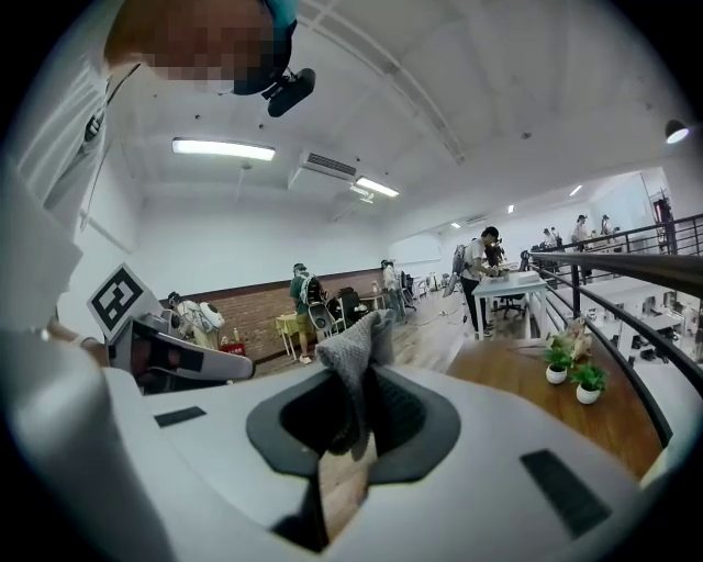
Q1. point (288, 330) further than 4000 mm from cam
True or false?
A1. False.

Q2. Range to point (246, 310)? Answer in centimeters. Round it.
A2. About 251 cm.

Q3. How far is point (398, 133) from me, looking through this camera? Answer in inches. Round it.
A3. About 86 in.

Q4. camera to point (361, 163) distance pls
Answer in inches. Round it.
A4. About 110 in.

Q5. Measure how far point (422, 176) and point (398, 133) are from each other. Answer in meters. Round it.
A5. About 1.55 m.

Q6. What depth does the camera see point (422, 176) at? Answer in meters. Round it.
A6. About 3.46 m.

